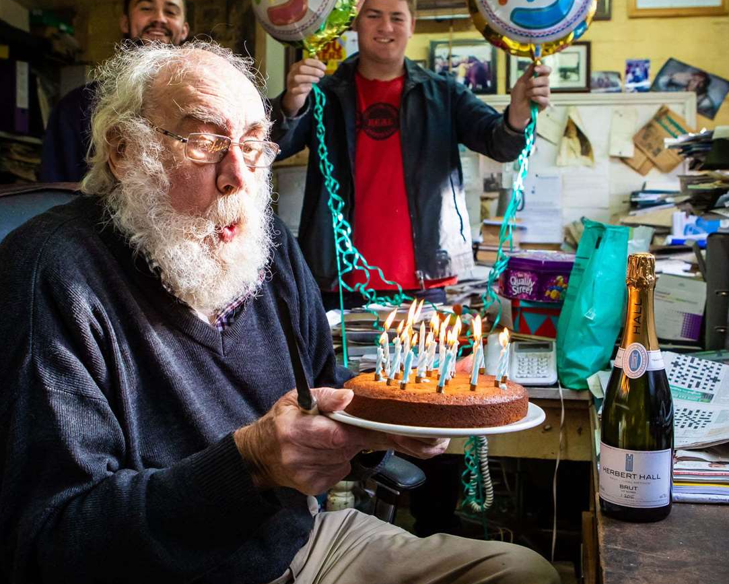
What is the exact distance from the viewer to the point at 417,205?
2656 mm

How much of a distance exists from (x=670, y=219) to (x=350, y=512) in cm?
306

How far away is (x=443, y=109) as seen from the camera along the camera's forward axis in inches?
106

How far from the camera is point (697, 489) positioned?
3.71 ft

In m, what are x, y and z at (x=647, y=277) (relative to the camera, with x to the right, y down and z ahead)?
(0.39, -0.02, 1.06)

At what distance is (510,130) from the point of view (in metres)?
2.43

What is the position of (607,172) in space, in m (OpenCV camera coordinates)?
(1.37, -0.68, 4.25)

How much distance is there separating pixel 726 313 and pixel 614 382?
0.85 metres

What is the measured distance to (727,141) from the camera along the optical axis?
207 cm

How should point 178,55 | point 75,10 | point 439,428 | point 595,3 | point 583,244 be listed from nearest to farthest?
point 439,428, point 178,55, point 583,244, point 595,3, point 75,10

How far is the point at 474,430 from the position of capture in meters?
0.86

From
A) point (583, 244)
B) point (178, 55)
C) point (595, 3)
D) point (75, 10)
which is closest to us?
point (178, 55)

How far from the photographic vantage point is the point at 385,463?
147 cm

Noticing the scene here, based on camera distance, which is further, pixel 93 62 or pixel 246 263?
pixel 93 62

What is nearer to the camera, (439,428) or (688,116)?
(439,428)

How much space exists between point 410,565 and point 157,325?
601mm

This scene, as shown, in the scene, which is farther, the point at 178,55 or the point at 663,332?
the point at 663,332

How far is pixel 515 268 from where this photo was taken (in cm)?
206

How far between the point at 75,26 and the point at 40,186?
14.4 feet

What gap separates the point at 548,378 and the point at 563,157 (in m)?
2.70

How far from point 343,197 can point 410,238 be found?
280mm

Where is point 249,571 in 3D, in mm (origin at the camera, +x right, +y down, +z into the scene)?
(-181, 438, 1201)

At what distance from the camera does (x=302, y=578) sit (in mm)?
1311
